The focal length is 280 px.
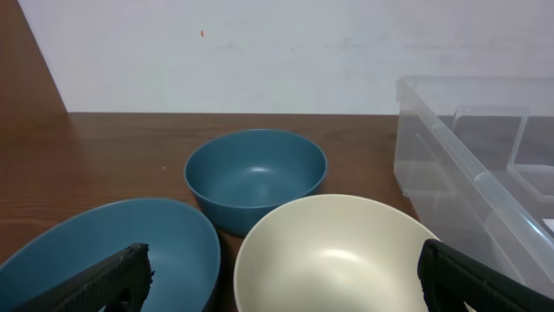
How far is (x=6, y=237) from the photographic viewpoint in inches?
12.80

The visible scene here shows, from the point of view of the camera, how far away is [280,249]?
0.264m

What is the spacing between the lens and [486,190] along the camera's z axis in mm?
175

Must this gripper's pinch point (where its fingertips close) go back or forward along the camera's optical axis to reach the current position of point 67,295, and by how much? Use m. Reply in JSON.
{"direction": "back", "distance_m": 0.034}

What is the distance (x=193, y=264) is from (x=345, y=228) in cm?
15.4

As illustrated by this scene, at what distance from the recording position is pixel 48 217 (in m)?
0.352

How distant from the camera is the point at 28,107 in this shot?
1.837 ft

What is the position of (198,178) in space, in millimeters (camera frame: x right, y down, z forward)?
(-101, 27, 355)

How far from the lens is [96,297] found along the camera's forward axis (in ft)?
0.226

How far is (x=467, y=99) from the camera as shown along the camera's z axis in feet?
1.229

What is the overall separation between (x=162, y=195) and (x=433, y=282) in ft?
1.200

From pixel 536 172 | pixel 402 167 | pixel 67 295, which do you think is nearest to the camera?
pixel 67 295

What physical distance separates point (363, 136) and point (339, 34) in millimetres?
197

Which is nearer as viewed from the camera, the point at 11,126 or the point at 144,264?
the point at 144,264

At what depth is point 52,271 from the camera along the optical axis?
0.795 ft

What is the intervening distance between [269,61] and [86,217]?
419 millimetres

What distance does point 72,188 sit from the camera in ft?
1.322

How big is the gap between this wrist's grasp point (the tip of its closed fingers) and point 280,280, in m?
0.183

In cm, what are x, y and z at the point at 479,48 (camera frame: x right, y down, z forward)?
(37.6, -20.3, 52.2)

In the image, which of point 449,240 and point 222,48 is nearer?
point 449,240

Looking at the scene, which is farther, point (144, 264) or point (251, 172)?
point (251, 172)

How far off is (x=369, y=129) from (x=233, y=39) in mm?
316

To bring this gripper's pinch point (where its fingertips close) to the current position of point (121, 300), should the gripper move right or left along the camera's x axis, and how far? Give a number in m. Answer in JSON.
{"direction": "left", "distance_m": 0.045}

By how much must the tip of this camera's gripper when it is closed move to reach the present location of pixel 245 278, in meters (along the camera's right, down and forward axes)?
(-0.025, 0.060, 0.120)

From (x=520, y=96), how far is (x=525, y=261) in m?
0.317

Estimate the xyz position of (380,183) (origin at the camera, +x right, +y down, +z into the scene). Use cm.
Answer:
(14.4, 3.8, 39.9)

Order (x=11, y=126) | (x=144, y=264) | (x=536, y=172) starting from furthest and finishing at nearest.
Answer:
(x=11, y=126) → (x=536, y=172) → (x=144, y=264)
